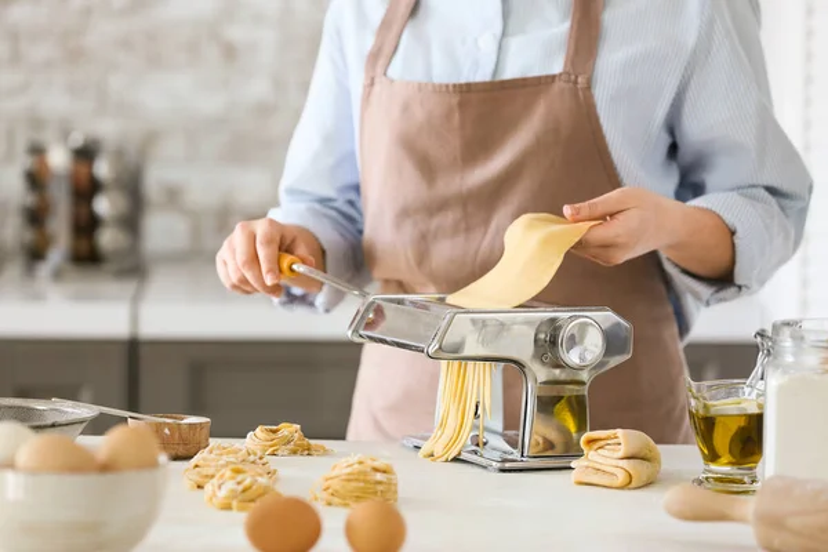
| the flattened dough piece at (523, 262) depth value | 159.2 centimeters |
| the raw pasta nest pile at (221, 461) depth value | 146.8 centimeters |
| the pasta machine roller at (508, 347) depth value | 155.7 centimeters |
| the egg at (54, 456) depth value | 117.8 centimeters |
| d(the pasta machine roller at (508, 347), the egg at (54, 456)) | 48.5 centimeters |
